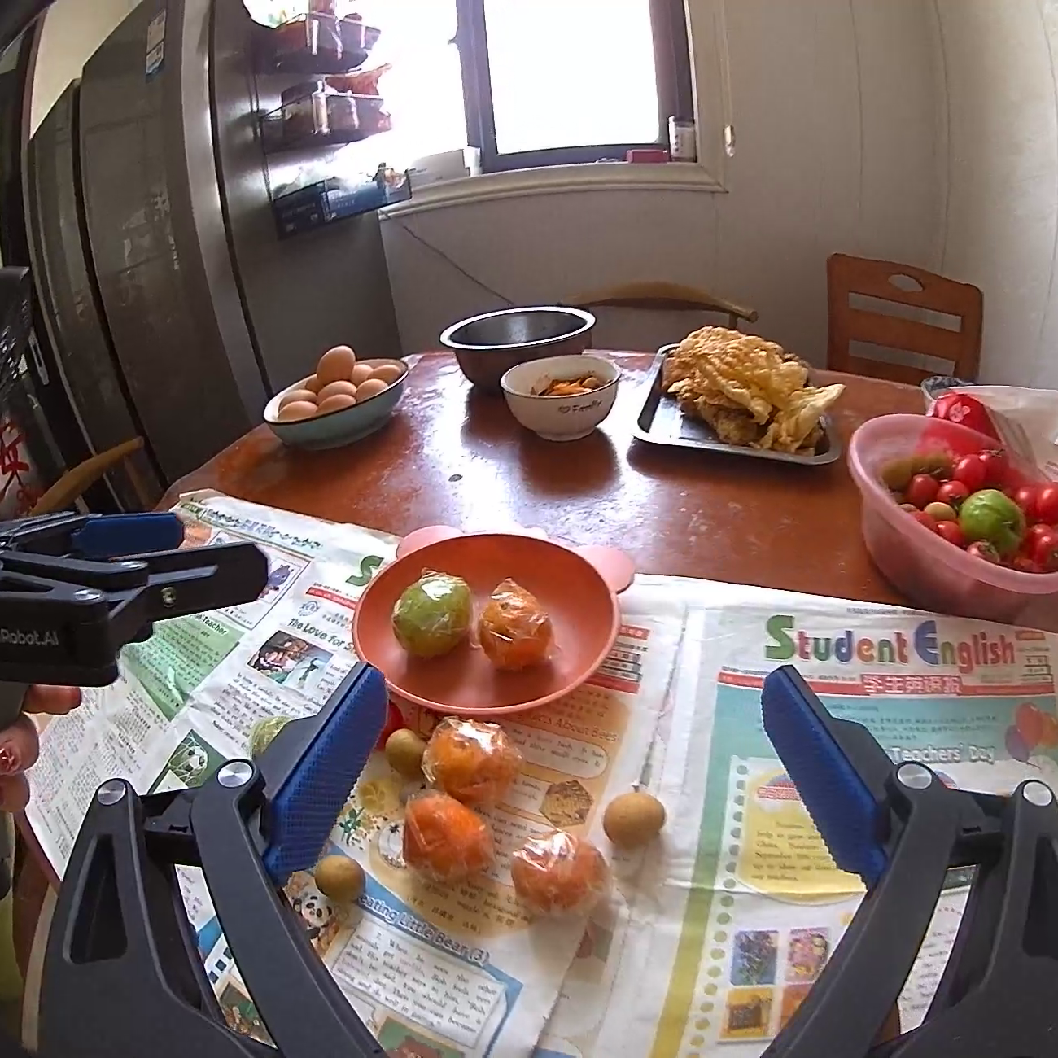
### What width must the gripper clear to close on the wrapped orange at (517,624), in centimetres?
3.8 cm

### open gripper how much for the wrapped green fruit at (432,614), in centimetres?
4.5 cm

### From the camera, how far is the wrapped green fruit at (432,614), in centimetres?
25.6 cm

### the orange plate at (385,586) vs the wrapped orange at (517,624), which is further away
the orange plate

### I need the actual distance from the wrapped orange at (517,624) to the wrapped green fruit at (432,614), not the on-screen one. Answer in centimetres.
4.7 cm

